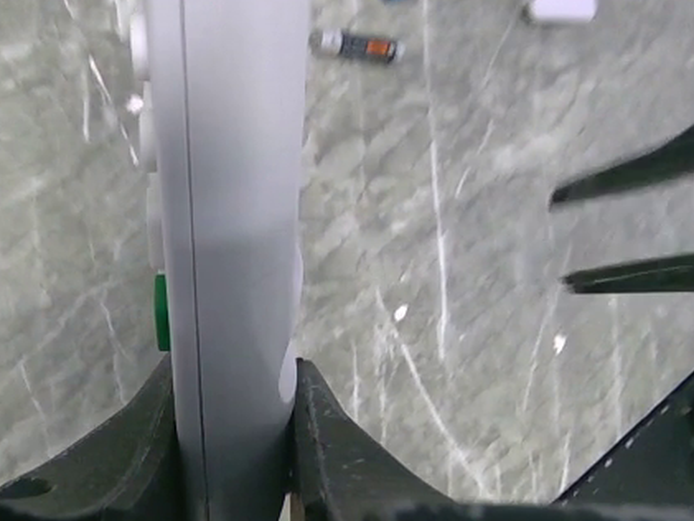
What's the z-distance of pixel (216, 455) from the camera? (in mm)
94mm

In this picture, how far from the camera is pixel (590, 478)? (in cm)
35.9cm

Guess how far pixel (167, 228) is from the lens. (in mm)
75mm

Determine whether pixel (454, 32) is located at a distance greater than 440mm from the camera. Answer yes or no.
no

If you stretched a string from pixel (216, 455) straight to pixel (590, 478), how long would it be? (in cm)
31.8cm

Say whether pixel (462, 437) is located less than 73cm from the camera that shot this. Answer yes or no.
yes

